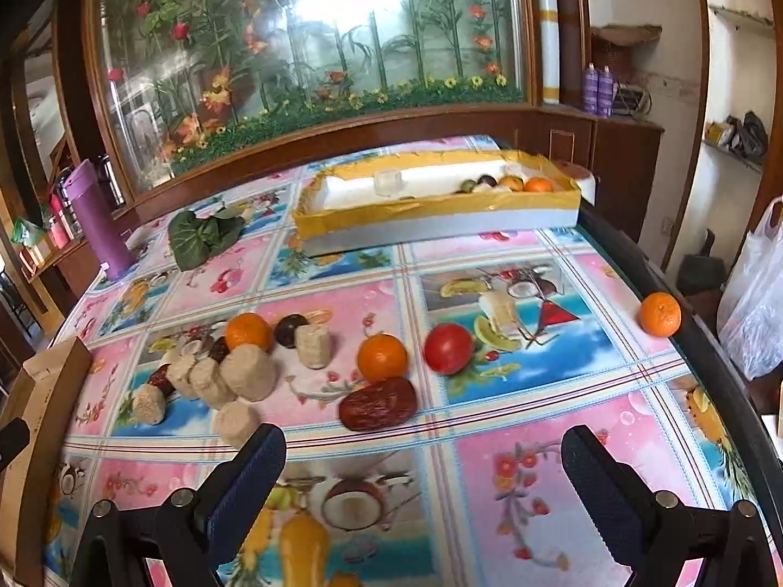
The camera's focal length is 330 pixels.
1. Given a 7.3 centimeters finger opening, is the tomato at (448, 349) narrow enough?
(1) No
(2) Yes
2
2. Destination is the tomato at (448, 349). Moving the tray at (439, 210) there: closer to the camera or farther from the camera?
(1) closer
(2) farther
1
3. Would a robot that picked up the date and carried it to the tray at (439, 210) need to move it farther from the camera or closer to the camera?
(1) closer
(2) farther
2
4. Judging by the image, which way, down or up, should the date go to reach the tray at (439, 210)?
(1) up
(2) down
1
